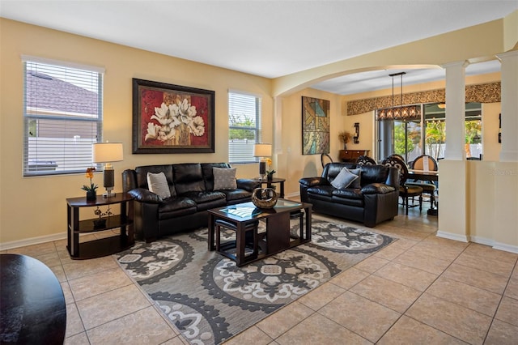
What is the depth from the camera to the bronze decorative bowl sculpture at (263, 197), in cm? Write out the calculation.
Opposite edges: (251, 198), (277, 198)
Actual size across the view ≈ 31.8 cm
Size in the image = 277 − 251 = 26 px
Focal length ≈ 280 px
Depth = focal length × actual size ÷ size in the image = 280 × 31.8 ÷ 26 = 342.5 cm
